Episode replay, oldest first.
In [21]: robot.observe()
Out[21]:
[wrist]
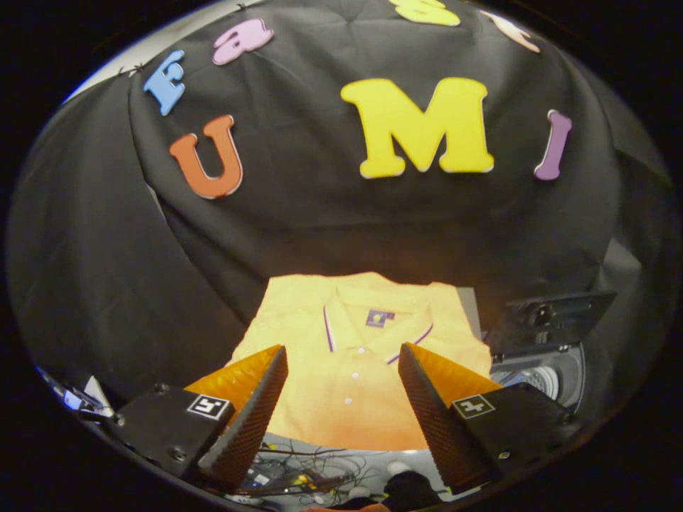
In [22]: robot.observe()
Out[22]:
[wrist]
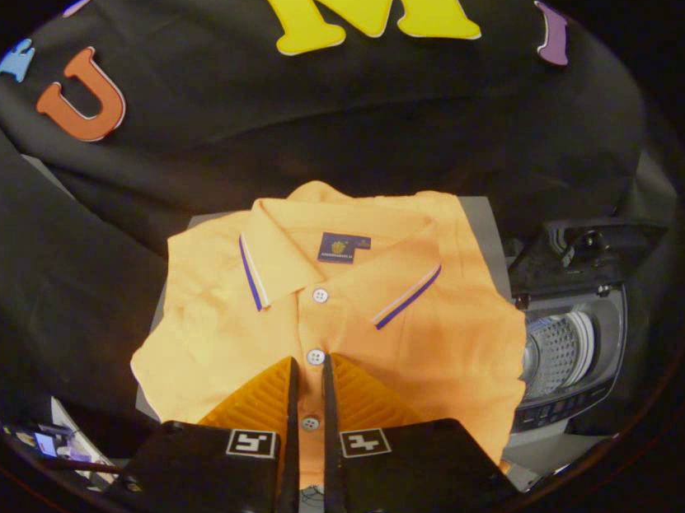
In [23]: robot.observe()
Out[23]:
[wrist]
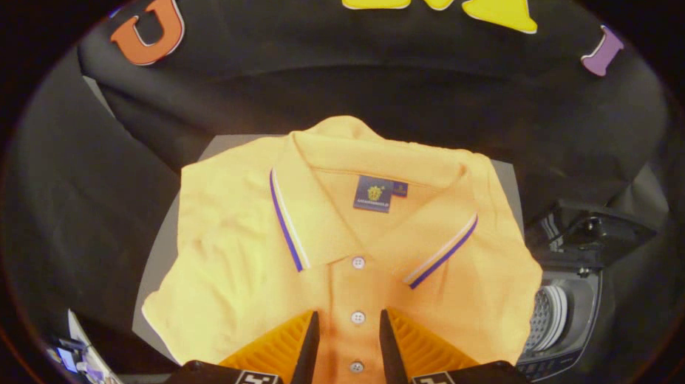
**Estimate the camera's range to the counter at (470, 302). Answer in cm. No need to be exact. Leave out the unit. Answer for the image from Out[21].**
32

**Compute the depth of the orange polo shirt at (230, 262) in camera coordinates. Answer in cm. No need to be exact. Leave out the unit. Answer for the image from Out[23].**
17

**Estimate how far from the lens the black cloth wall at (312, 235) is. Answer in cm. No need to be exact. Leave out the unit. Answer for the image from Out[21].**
70

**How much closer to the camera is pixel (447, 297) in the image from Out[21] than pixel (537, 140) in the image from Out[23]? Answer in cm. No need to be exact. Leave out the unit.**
15

